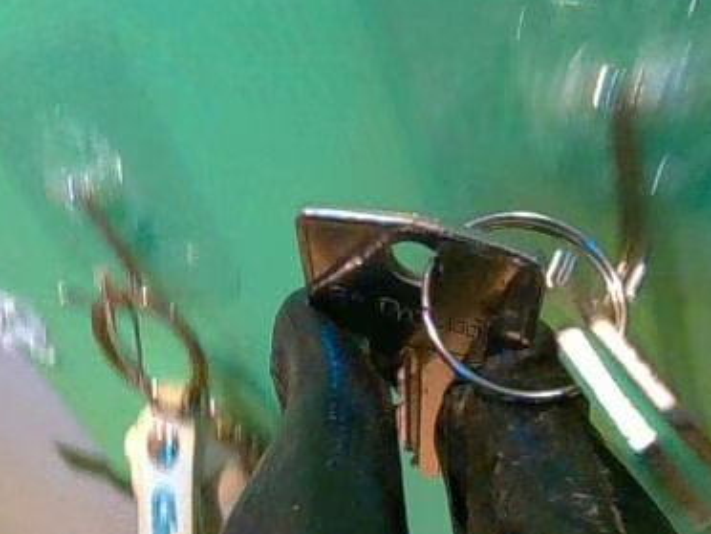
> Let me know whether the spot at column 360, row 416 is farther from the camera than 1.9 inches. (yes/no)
Yes
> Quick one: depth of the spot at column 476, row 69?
3.8 inches
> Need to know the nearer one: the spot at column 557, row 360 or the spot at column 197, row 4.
The spot at column 557, row 360
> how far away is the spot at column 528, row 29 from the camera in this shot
3.6 inches
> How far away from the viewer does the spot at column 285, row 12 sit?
4.1 inches
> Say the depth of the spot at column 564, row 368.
3.4 inches
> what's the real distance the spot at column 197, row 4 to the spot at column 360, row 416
2.6 inches
